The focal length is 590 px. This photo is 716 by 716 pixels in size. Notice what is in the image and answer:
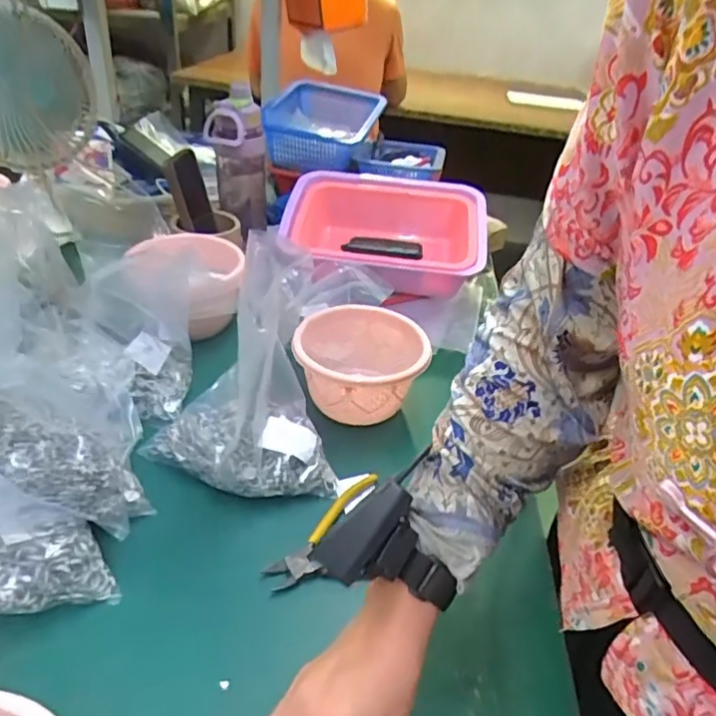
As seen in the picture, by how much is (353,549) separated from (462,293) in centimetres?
63.6

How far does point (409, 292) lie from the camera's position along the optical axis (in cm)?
93.0

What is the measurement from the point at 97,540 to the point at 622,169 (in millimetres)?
478

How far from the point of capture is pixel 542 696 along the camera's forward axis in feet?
1.441

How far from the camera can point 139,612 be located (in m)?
0.475

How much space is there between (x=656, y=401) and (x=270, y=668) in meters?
0.351

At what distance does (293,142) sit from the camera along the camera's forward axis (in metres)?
1.109

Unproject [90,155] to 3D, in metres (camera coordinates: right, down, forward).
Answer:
(-0.463, -0.351, 1.025)

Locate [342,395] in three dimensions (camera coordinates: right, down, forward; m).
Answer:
(-0.016, 0.040, 0.627)

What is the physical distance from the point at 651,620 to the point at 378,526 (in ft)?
0.543

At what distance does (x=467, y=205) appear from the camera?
976 mm

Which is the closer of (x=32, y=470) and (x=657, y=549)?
(x=657, y=549)

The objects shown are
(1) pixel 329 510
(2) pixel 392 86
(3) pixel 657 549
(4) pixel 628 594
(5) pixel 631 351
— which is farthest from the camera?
(2) pixel 392 86

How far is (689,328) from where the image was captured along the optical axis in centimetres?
23.6

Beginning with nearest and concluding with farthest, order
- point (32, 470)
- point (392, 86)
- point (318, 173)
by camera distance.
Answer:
point (32, 470) < point (318, 173) < point (392, 86)

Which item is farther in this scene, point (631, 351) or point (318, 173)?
point (318, 173)

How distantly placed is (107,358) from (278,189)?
2.113 feet

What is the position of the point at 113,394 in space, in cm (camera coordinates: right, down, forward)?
(-25.1, 3.7, 60.7)

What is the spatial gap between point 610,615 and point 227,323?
0.553 metres

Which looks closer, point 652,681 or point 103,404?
point 652,681

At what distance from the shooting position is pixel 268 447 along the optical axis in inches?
22.63

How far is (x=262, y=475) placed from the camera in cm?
57.0

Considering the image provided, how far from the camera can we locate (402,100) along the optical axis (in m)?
2.133
